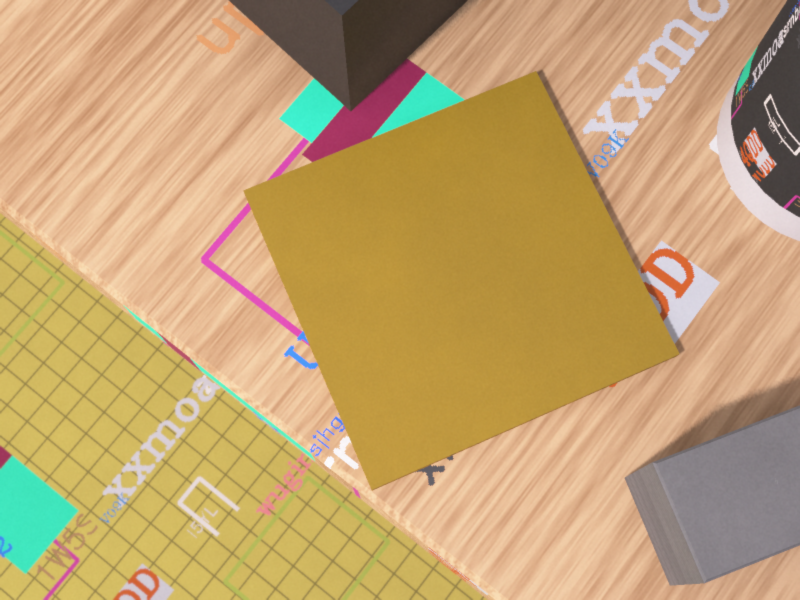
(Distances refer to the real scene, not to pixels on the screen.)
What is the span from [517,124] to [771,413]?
10.6cm

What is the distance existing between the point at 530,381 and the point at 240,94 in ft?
0.38

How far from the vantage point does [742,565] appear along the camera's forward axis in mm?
273

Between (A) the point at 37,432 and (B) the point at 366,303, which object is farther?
(A) the point at 37,432

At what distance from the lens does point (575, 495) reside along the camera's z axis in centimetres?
31.4

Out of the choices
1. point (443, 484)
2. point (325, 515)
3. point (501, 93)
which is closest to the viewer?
point (443, 484)

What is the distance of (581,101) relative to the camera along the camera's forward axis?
34.2 cm

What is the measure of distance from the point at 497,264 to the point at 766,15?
11.2 cm

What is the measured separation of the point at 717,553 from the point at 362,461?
9.3 cm

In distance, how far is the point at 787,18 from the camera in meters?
0.28

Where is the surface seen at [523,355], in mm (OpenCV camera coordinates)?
(33, 15, 320)

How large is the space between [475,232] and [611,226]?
38 mm

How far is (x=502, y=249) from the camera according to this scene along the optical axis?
327mm

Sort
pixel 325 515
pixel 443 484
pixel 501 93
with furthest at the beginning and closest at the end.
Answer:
1. pixel 325 515
2. pixel 501 93
3. pixel 443 484

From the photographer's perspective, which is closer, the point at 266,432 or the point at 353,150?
the point at 353,150

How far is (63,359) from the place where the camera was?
94.4cm

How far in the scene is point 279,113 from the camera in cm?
34.1

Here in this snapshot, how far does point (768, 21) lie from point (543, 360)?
4.86 inches

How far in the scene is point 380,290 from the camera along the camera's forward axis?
0.32 metres

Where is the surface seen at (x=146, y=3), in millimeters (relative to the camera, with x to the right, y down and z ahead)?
(-75, -87, 349)

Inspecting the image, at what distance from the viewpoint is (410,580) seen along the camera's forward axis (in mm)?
903

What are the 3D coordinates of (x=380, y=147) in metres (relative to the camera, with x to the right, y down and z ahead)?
(-0.005, -0.043, 0.335)
